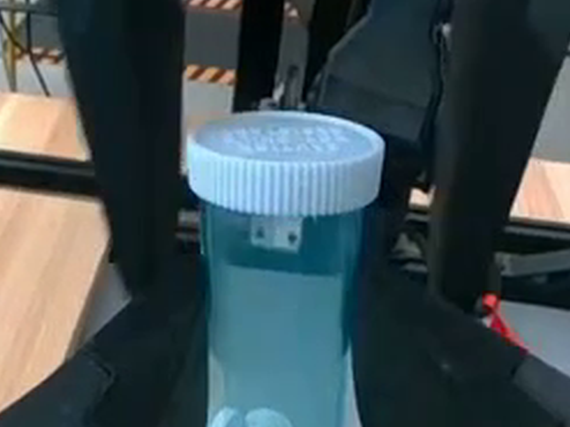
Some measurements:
**Question:** Need depth of the spot at pixel x=326, y=312 from the camera.
**Answer:** About 4.0 in from the camera.

**Question:** Please compute the straight-line distance between the spot at pixel x=72, y=121 and the spot at pixel x=513, y=324.
**Answer:** Close to 15.1 in.

**Question:** Give me the depth of the spot at pixel x=423, y=296.
**Answer:** Depth: 3.7 in.

**Question:** How much distance separates the camera from the spot at pixel x=513, y=324?
**Answer:** About 20.0 in from the camera.

**Question:** how far apart the spot at pixel x=423, y=296 and the spot at pixel x=326, y=312
**Answer:** My estimate is 0.6 in.

